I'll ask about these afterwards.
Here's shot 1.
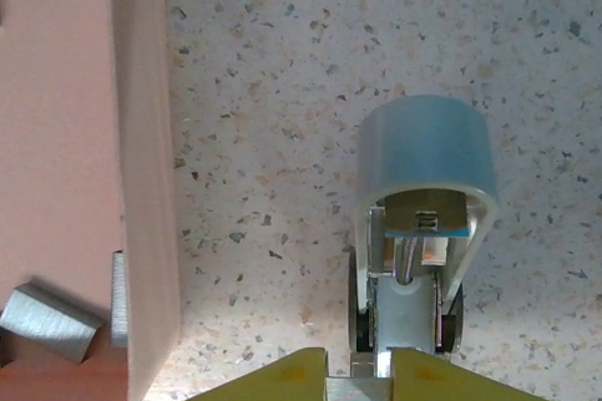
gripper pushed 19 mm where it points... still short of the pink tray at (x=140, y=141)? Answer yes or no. Yes.
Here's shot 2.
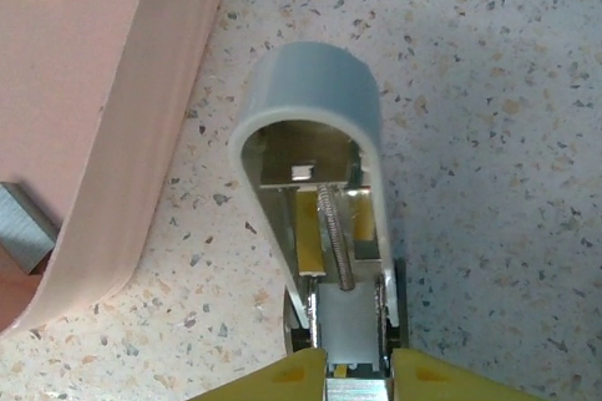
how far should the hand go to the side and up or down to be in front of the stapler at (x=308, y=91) Left 7 mm; up 56 mm.
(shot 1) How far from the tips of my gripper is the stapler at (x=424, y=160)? Around 47 mm.
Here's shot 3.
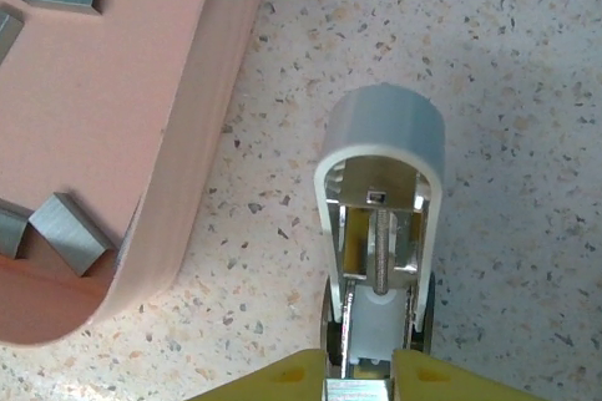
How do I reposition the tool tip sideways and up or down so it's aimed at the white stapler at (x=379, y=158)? Right 3 mm; up 41 mm.
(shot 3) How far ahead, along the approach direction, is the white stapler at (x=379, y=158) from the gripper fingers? Around 9 mm.
